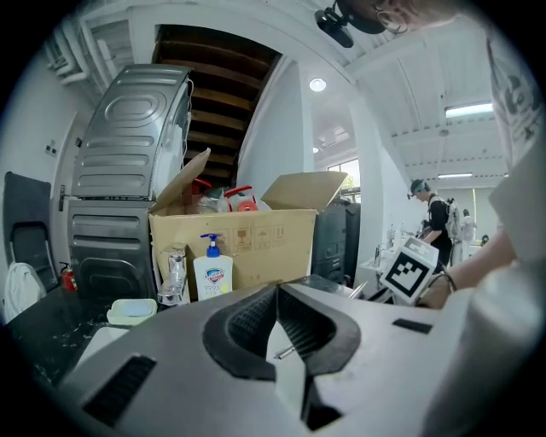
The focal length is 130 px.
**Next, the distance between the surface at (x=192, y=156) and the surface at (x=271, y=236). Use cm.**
192.3 cm

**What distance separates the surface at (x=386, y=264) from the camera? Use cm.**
81.4 cm

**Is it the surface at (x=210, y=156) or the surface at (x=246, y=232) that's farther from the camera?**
the surface at (x=210, y=156)

